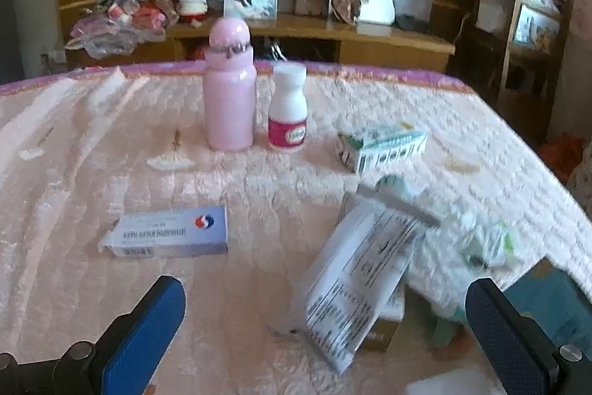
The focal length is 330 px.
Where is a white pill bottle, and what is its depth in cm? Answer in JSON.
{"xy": [288, 115], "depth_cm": 39.4}
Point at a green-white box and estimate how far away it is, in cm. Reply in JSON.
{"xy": [382, 148], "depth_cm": 39.6}
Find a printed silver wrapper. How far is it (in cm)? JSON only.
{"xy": [358, 286], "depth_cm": 20.4}
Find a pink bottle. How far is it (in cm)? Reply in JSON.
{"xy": [229, 85], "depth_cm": 36.1}
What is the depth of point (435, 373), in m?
0.21
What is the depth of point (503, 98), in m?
1.31
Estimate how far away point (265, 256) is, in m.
0.29
